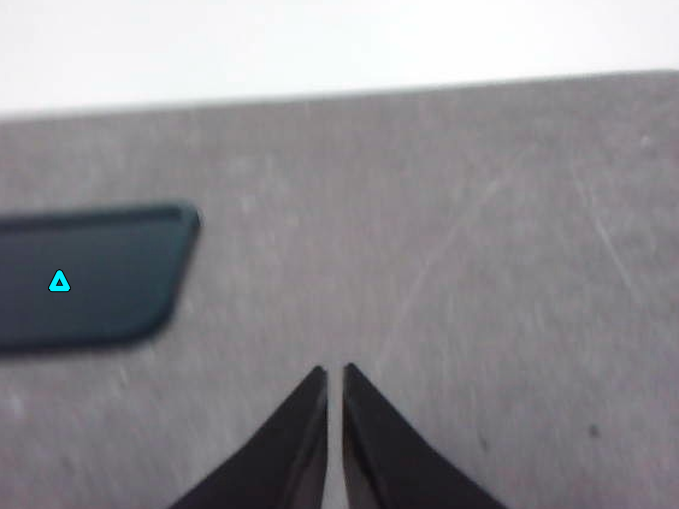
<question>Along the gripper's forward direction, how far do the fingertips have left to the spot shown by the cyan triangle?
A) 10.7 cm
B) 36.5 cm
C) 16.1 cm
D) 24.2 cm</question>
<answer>D) 24.2 cm</answer>
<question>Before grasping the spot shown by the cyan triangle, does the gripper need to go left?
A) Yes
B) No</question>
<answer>A) Yes</answer>
